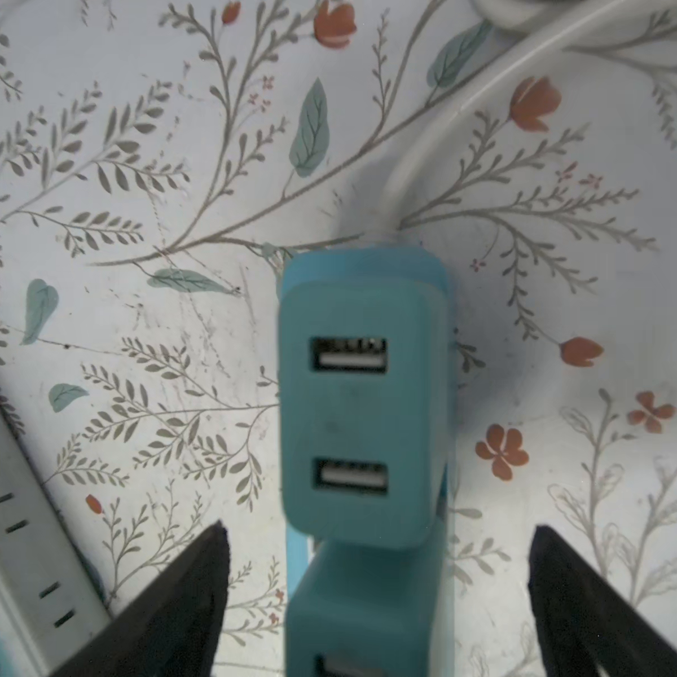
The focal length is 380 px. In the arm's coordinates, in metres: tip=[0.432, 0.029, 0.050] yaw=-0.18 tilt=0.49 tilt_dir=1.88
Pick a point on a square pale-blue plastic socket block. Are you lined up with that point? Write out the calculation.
Square pale-blue plastic socket block: at (367, 365)
Spot straight below the gripper: (375, 546)
Offset right in the picture ≈ 0.008 m (as if seen from straight overhead; perspective puts the point's pixel left of the landing spot)
Offset up in the picture ≈ 0.046 m
Picture right, in the arm's axes = (cos(yaw), sin(yaw)) = (cos(-0.18), sin(-0.18)) = (0.984, -0.179)
Picture up, in the arm's axes = (-sin(yaw), cos(yaw)) = (0.179, 0.984)
Move = offset right × picture right + offset up × picture up = 0.008 × (0.984, -0.179) + 0.046 × (0.179, 0.984) = (0.016, 0.044) m
New position = tip + move = (0.432, 0.029) + (0.016, 0.044) = (0.448, 0.073) m
Length of the move = √(0.016² + 0.044²) = 0.047 m
Lined up (within 0.02 m)? 0.047 ≥ 0.02, so no
